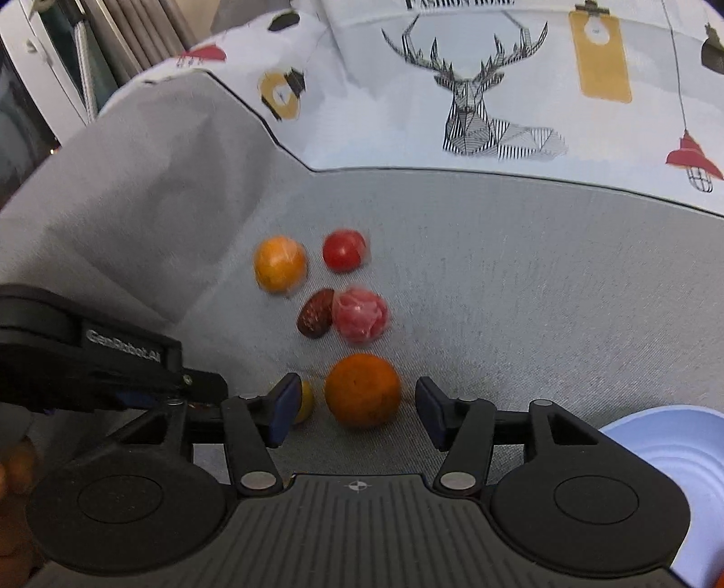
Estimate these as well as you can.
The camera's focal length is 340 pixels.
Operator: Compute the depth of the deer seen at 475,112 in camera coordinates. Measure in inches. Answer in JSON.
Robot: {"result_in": 11.7}
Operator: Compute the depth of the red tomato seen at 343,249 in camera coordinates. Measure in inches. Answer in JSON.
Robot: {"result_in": 8.8}
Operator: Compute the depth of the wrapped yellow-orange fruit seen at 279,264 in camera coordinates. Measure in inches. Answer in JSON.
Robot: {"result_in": 8.8}
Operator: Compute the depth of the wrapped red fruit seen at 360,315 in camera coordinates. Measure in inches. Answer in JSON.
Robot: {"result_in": 7.3}
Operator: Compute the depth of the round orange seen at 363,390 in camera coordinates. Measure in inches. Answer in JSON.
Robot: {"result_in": 6.1}
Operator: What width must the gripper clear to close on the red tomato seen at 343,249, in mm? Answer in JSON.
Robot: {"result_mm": 32}
